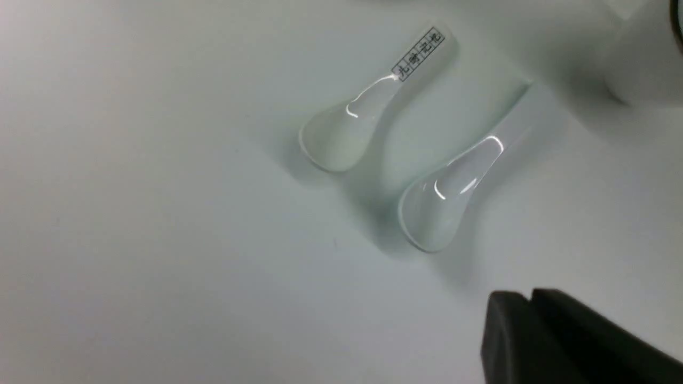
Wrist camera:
**How far apart are point <574, 61> and point <538, 194> in real space, point to point? (in centimetres) Format: JSON**
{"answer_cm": 10.1}

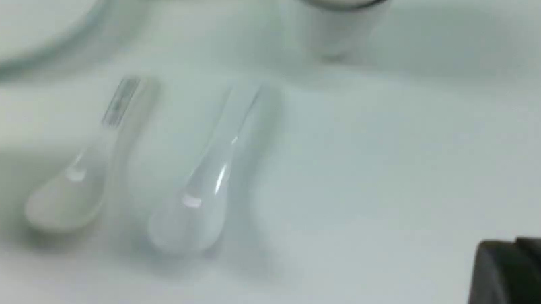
**How far apart are point <203, 247> and point <523, 170> in real space, point to point? (in centimetres) Format: JSON**
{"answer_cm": 20.4}

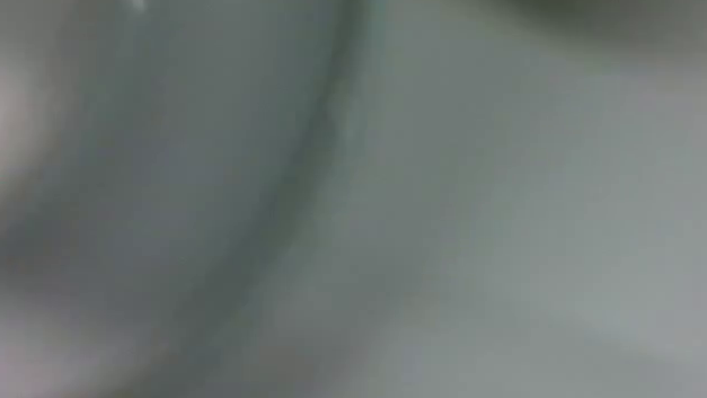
**How far apart are point <659, 332> and point <654, 173> in real space, point to point? (in centimetres) Format: JSON**
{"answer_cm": 2.9}

